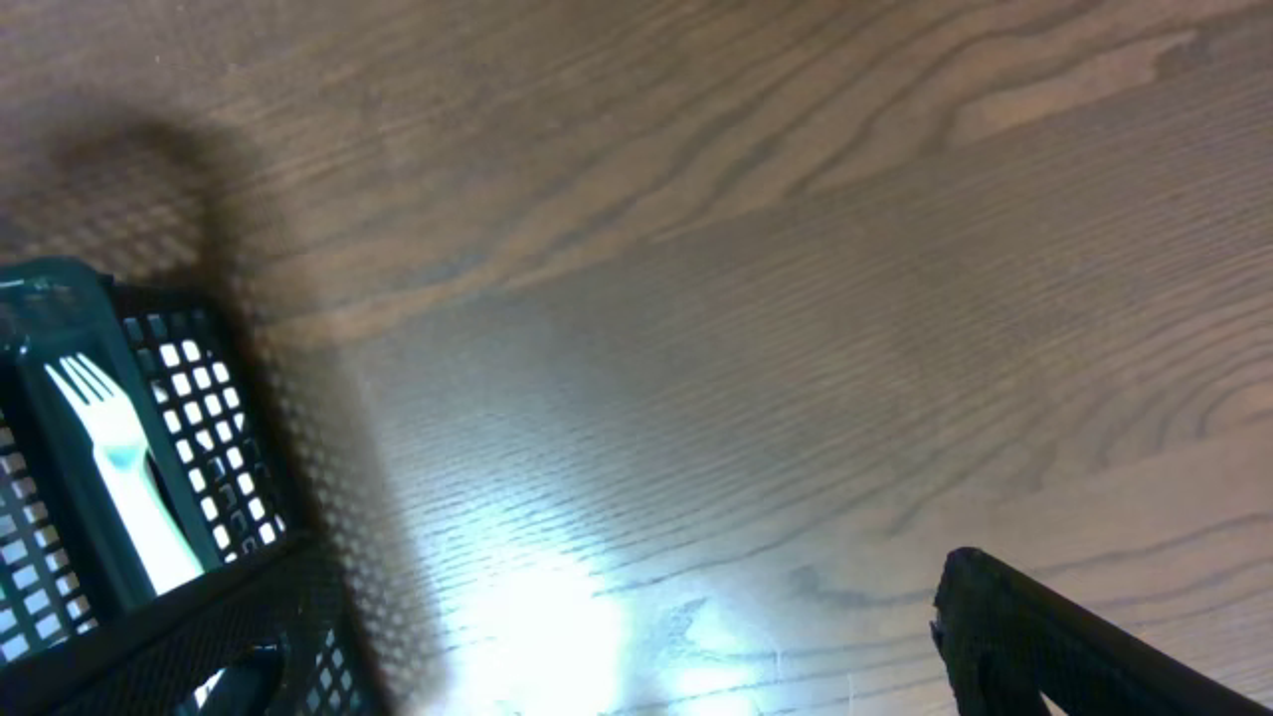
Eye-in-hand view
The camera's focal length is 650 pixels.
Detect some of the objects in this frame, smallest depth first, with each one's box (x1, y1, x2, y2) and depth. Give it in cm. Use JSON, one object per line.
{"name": "white plastic fork", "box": [44, 354, 203, 595], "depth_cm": 29.4}
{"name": "black plastic basket", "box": [0, 259, 382, 714], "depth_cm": 29.9}

